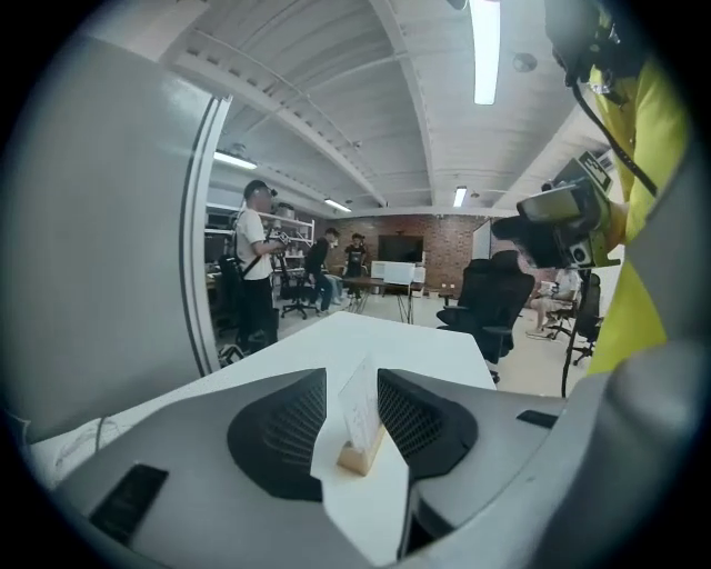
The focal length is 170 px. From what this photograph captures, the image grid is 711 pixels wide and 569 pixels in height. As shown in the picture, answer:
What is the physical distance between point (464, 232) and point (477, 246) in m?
2.025

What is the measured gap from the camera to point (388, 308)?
11.549ft

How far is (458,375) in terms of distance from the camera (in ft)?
1.212

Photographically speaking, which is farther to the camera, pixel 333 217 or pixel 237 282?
pixel 333 217

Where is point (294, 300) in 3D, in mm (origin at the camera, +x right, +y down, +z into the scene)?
(-1055, 271, 2817)

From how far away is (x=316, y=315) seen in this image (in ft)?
9.148

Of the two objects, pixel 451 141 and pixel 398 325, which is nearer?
pixel 398 325

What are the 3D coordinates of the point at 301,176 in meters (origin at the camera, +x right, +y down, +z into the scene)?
(-1.249, -2.520, 3.392)

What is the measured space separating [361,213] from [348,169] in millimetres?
2460

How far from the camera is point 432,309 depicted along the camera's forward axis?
3.557 m

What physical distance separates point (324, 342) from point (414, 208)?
5160 mm

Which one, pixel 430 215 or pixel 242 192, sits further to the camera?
pixel 430 215

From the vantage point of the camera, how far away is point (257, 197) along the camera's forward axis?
3.975 feet

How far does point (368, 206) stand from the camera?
16.760ft

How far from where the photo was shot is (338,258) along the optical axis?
5.723 meters

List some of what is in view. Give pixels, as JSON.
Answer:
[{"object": "card", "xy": [362, 407]}, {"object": "little wooden holder", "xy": [362, 457]}]

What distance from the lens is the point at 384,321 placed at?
28.32 inches

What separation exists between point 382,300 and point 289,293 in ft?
7.313
